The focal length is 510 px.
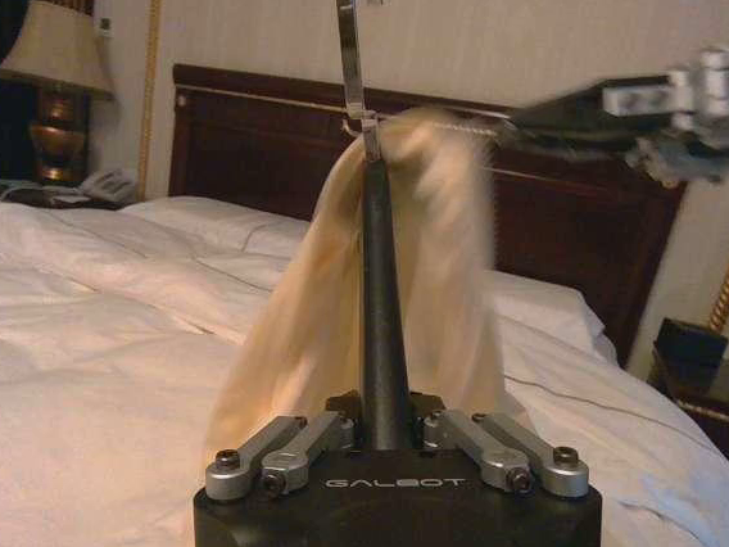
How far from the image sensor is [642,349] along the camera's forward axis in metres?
1.629

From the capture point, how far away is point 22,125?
3.019 m

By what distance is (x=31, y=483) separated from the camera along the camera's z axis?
473mm

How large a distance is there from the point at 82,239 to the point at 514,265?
4.264 ft

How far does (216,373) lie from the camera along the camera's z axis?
2.455ft

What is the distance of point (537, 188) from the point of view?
1666mm

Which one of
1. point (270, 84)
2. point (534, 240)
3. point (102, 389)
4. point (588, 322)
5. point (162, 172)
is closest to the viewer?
point (102, 389)

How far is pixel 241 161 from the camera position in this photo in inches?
82.21

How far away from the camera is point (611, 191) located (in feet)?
5.201

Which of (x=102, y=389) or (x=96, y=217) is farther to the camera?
(x=96, y=217)

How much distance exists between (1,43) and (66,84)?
51.38 inches

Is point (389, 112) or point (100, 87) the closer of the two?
point (389, 112)

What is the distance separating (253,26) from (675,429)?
1995mm

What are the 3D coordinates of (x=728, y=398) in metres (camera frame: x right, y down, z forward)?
(0.841, 0.290, 1.171)

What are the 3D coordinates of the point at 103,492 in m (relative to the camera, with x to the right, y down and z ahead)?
(-0.259, 0.217, 0.485)

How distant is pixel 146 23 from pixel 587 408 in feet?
7.736

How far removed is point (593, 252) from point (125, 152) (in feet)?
6.838

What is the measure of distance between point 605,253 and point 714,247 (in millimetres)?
300

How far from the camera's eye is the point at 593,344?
1248mm

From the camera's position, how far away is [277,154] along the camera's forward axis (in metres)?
2.019

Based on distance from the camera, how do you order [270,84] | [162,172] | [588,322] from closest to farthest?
1. [588,322]
2. [270,84]
3. [162,172]

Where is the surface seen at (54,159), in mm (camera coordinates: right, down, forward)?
(-1379, -506, 2219)

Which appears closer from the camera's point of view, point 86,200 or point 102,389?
point 102,389
